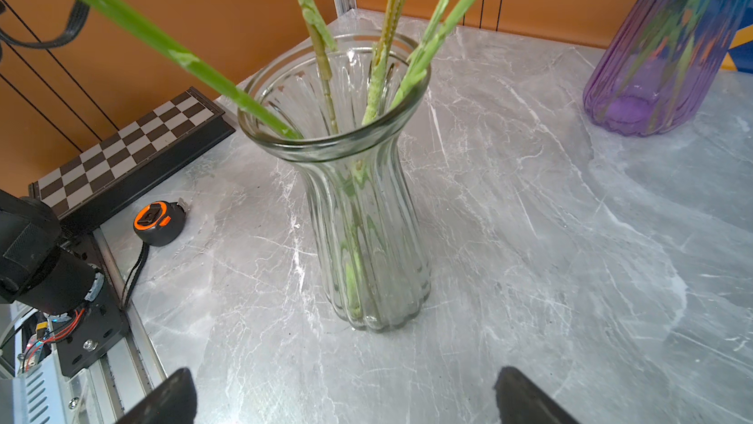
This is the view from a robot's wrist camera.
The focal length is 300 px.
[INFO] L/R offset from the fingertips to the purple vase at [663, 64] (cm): right: 33
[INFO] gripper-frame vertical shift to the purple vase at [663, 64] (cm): up: 7
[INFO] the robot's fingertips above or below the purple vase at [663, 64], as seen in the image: below
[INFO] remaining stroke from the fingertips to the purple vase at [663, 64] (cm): 28
